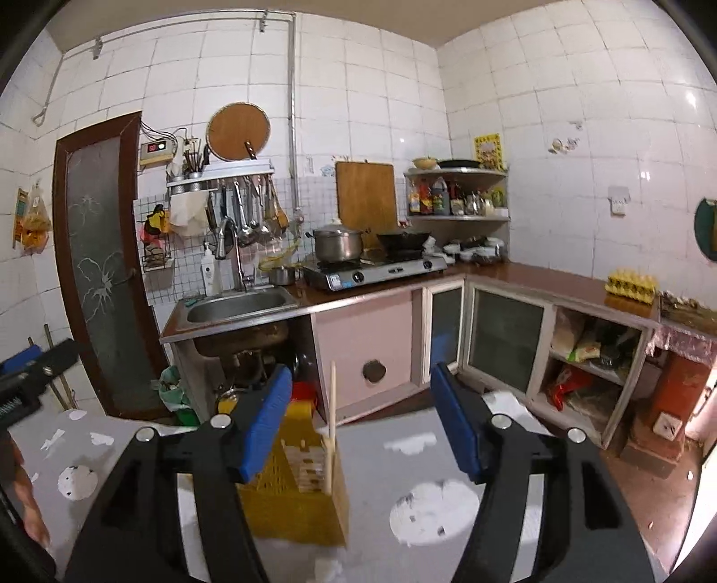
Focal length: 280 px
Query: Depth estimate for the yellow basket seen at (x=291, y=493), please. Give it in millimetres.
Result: About 186mm.
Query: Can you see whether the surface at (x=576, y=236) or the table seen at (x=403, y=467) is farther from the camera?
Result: My answer is the surface at (x=576, y=236).
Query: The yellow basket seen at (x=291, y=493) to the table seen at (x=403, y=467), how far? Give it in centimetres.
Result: It's about 20.4cm.
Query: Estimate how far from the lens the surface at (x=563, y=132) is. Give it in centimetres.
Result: Depth: 112.0cm.
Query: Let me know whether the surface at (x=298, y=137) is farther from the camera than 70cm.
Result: yes
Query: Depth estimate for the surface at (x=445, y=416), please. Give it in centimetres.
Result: 9.3cm from the camera.
